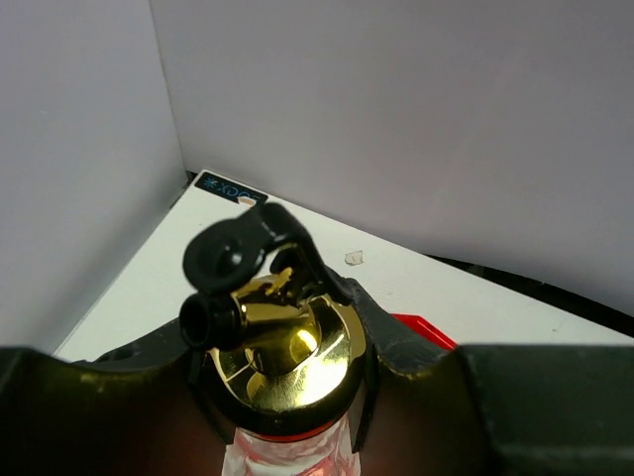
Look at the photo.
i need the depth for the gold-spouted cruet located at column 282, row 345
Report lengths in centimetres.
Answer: 8.5 centimetres, roughly.
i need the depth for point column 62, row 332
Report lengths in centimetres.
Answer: 45.6 centimetres, roughly.
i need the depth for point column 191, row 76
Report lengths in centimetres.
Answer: 48.1 centimetres, roughly.
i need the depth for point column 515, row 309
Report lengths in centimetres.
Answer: 52.8 centimetres, roughly.
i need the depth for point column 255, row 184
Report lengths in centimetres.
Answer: 59.5 centimetres, roughly.
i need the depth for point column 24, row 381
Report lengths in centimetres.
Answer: 3.3 centimetres, roughly.
